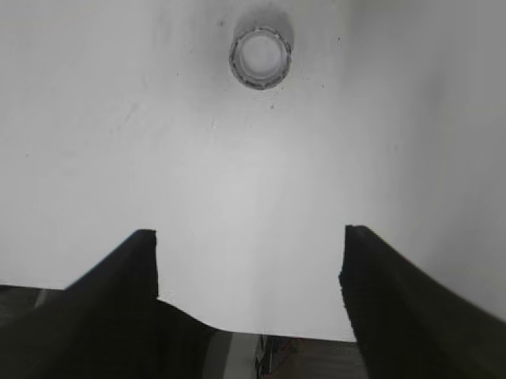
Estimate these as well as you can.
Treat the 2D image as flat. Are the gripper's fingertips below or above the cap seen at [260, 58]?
below
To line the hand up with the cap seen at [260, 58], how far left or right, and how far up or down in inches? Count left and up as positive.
[-0.3, +1.8]
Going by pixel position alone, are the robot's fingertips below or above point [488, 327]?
above
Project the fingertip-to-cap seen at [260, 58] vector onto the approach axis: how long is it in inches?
3.9
